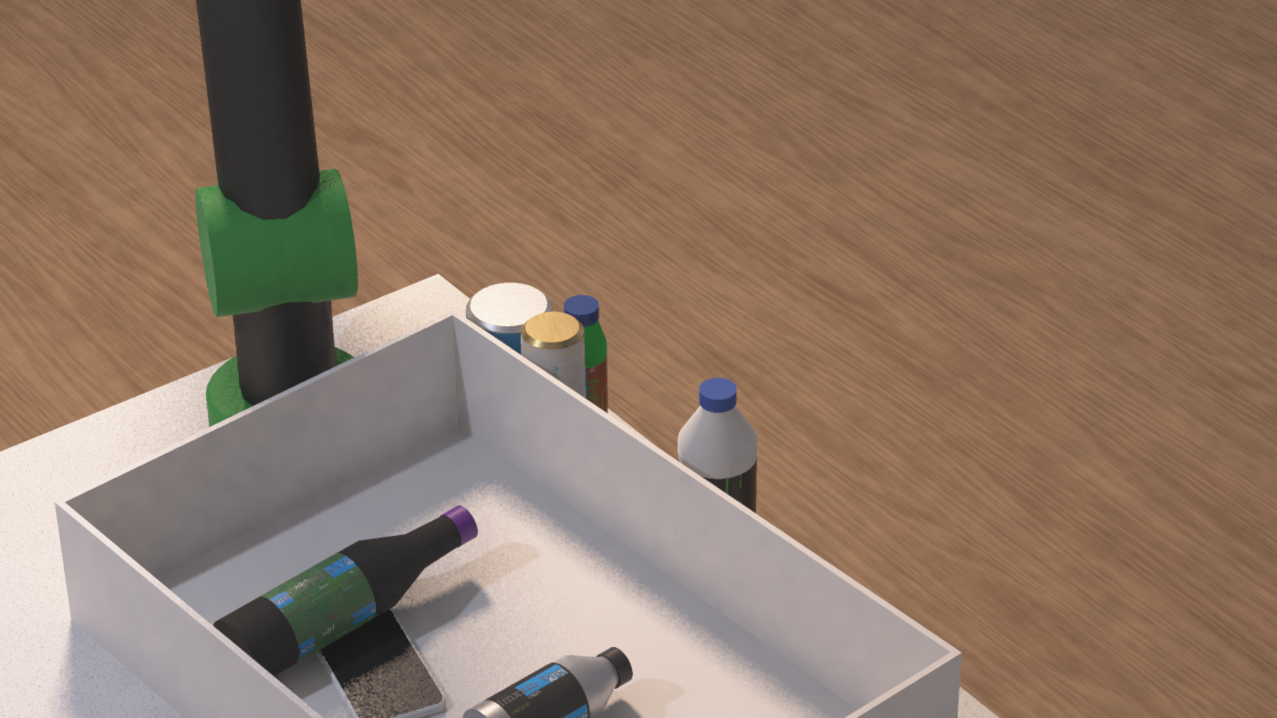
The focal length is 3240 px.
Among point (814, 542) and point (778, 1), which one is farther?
point (778, 1)

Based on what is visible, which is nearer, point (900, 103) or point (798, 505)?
point (798, 505)

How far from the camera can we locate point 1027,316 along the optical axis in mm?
4515

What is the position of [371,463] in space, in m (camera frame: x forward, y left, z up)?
(2.759, 0.228, -0.089)

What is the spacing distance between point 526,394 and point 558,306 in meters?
1.844

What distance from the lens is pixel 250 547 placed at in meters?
2.677

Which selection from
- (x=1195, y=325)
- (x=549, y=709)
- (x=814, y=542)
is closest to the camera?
(x=549, y=709)

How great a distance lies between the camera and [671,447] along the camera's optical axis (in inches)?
168.19

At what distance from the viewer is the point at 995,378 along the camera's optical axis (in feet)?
14.417

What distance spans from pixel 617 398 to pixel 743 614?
1.794 m

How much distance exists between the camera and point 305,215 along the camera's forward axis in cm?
267.7

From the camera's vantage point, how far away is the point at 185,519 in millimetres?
2637

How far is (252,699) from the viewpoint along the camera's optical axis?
2397 millimetres

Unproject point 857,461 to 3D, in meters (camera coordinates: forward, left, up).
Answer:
(4.244, -0.288, -0.135)

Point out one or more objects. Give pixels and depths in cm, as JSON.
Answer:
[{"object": "phone", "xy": [381, 671], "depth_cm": 253.5}]

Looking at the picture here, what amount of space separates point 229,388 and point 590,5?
2535 millimetres

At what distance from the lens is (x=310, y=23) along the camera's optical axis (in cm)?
521.1

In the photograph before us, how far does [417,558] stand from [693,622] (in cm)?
22.7
